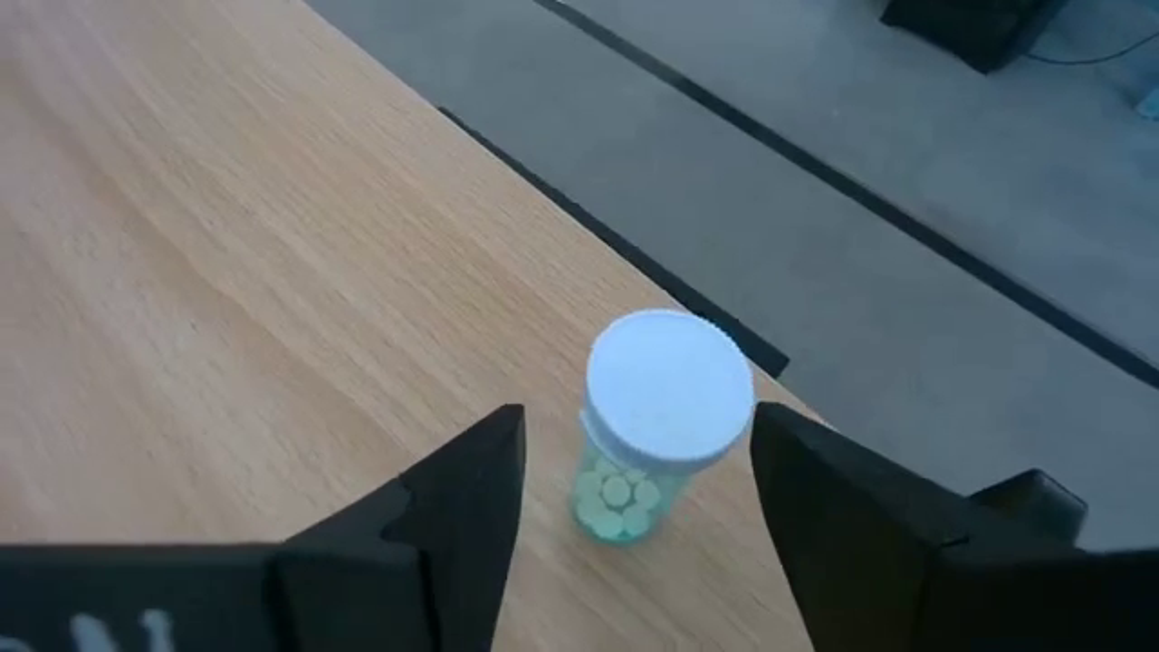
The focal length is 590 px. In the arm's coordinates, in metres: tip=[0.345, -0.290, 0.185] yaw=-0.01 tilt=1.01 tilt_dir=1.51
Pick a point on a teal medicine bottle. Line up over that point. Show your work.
Teal medicine bottle: at (661, 426)
Going straight down, the gripper lands at: (643, 428)
Offset right in the picture ≈ -0.001 m
Offset up in the picture ≈ -0.009 m
Picture right, in the arm's axes = (cos(yaw), sin(yaw)) = (cos(-0.01), sin(-0.01)) = (1.000, -0.010)
Picture up, in the arm's axes = (-sin(yaw), cos(yaw)) = (0.010, 1.000)
Move = offset right × picture right + offset up × picture up = -0.001 × (1.000, -0.010) + (-0.009) × (0.010, 1.000) = (-0.001, -0.009) m
New position = tip + move = (0.345, -0.290) + (-0.001, -0.009) = (0.344, -0.299) m
Distance to move = √((-0.001)² + (-0.009)²) = 0.009 m
Lined up before the move (within 0.02 m)? 0.009 < 0.02, so yes
